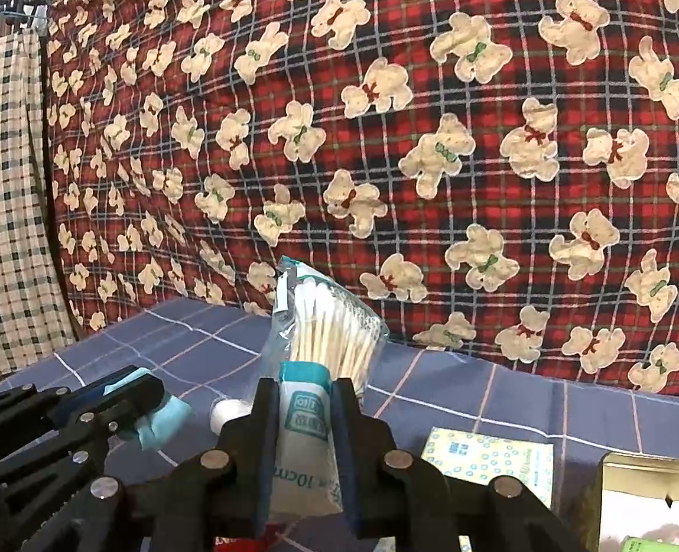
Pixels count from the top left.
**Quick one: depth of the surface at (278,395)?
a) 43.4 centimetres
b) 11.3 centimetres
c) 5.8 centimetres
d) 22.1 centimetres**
b

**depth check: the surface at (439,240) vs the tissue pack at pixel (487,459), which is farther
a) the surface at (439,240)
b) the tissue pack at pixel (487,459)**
a

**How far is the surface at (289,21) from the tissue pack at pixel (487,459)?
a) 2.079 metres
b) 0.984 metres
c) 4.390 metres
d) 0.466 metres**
d

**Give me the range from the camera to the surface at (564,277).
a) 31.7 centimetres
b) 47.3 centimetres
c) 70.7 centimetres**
a

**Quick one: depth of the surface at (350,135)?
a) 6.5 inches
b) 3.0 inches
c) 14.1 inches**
c

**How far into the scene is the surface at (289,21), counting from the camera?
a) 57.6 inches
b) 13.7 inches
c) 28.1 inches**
b

